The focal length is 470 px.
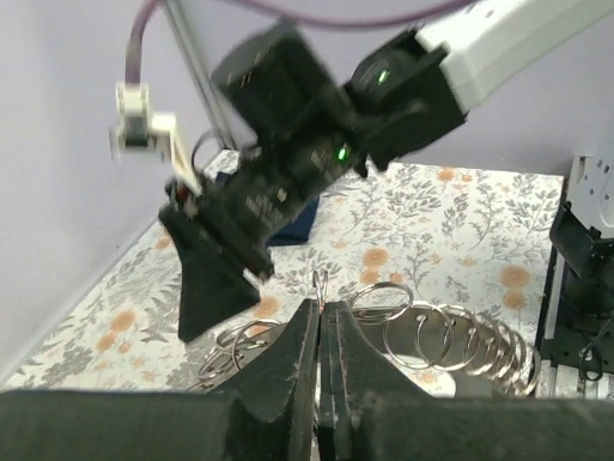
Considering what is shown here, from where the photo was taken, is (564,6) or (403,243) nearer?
(564,6)

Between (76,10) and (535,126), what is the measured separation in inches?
30.44

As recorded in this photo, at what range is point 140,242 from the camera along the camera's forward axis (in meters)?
0.89

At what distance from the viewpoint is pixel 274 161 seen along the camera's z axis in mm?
350

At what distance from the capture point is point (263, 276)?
0.36 m

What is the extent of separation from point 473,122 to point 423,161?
124 mm

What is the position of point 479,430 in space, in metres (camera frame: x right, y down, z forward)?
(0.012, 0.014, 0.031)

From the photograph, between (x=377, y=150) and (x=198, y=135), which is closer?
(x=377, y=150)

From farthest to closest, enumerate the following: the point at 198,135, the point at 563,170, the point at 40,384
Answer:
the point at 198,135 > the point at 563,170 > the point at 40,384

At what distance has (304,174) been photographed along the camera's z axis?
34.7 centimetres

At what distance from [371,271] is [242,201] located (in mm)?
383

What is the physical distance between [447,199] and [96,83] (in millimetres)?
624

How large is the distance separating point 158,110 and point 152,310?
0.41 meters

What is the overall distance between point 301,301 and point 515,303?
0.973ft

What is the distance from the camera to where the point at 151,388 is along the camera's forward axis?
63.4 cm

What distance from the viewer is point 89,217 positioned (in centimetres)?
83.3

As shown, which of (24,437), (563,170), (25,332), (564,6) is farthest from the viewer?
(563,170)

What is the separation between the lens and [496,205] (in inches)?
28.92

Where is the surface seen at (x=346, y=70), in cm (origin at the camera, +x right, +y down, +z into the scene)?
(7.3, -29.3, 86.2)

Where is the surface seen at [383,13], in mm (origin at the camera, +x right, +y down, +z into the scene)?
(125, -352, 765)

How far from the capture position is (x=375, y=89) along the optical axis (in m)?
0.33

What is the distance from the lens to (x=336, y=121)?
1.085ft

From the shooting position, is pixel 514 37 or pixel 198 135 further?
pixel 198 135
